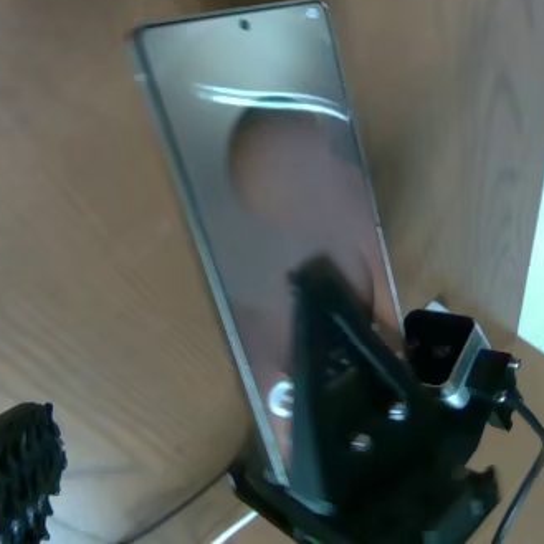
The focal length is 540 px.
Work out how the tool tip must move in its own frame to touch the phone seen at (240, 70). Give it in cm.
left by 2.4 cm, then up by 4.9 cm, then forward by 9.6 cm

